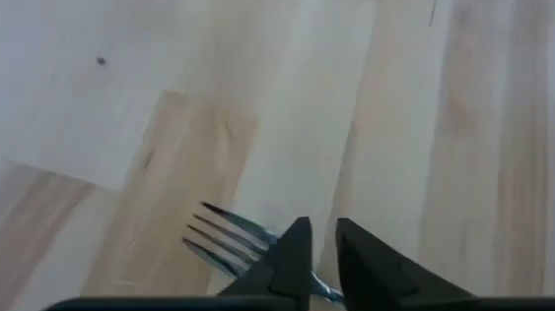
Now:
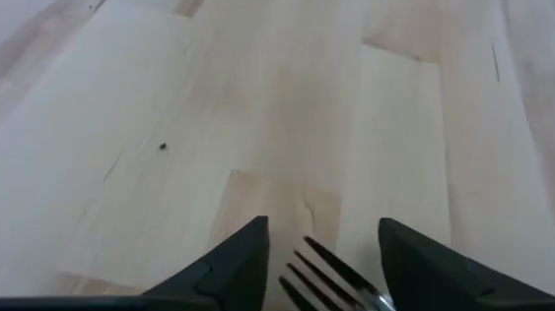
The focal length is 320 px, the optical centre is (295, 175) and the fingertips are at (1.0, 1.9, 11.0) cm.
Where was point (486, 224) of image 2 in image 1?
[370, 168]
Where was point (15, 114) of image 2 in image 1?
out of view
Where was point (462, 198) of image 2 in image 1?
[360, 136]
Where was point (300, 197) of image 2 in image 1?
[221, 119]
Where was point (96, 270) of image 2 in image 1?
[45, 164]
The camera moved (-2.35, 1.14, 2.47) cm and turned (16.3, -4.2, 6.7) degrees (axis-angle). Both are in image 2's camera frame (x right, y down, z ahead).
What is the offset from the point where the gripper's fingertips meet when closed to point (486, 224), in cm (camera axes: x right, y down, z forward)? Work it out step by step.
Match in image 1: (370, 168)
Lens distortion: small
Without the rotation = (370, 168) rotated by (-16.3, 4.2, -6.7) degrees = (402, 251)
Shift in x = 402 − 486 = -84 px
Pixels from centre = 402 − 295 = 107 px
Depth = (focal length × move right − pixels from centre × move ahead) / shift = (320 × (-2.35) − 107 × 2.47) / (-84) = (-752 − 264.29) / (-84) = -1016.29 / (-84) = 12.1 cm
Right of the camera = (x − centre x) × depth / focal length = (486 − 295) × 12.1 / 320 = 7.2 cm
Down from the camera = (y − centre y) × depth / focal length = (224 − 175) × 12.1 / 320 = 1.9 cm
Offset = (right, down, depth) − fingertips = (7.2, 1.9, 12.1) − (1.0, 1.9, 11.0) = (6.2, 0.0, 1.1) cm
Between the fingers? no
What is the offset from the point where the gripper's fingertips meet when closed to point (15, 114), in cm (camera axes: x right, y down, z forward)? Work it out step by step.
Match in image 1: out of view, so can't triangulate
Estimated depth ≈ 11.3 cm
Right of the camera = (x − centre x) × depth / focal length = (15 − 295) × 11.3 / 320 = -9.9 cm
Down from the camera = (y − centre y) × depth / focal length = (114 − 175) × 11.3 / 320 = -2.2 cm
Offset = (right, down, depth) − fingertips = (-9.9, -2.2, 11.3) − (1.0, 1.9, 11.0) = (-10.9, -4.1, 0.3) cm
Between the fingers? no
